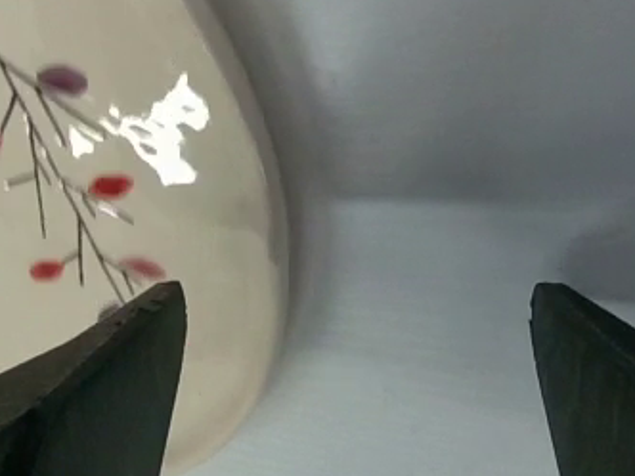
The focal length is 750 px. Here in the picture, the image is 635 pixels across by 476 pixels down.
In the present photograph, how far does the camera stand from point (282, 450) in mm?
217

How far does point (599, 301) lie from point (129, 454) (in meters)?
0.09

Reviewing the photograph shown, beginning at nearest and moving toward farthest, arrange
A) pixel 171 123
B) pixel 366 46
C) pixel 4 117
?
pixel 366 46 < pixel 171 123 < pixel 4 117

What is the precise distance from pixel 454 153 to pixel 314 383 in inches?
3.10

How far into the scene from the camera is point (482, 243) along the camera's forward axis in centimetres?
15.4

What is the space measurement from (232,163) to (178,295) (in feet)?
0.11

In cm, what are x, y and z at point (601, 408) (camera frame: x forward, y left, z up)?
(10.5, -4.0, -2.4)

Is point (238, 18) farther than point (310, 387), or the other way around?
point (310, 387)

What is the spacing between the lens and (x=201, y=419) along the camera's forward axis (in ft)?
0.72

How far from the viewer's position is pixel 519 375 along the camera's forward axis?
0.17 meters

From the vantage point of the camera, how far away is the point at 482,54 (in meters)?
0.13

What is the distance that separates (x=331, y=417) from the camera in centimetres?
20.1

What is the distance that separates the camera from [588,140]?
0.13 m

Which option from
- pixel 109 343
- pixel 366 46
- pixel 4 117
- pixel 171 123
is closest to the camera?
pixel 109 343

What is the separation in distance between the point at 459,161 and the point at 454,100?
0.042 ft

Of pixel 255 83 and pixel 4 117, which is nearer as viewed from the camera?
pixel 255 83

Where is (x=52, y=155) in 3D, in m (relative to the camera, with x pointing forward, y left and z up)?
(0.186, 0.064, 0.020)

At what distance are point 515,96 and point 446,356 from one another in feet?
0.22

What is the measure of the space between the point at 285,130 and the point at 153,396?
2.35 inches

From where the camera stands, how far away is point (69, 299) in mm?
215

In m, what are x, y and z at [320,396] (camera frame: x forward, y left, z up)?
(0.198, -0.001, -0.041)

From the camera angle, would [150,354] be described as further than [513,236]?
No

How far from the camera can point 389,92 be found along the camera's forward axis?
0.470 feet
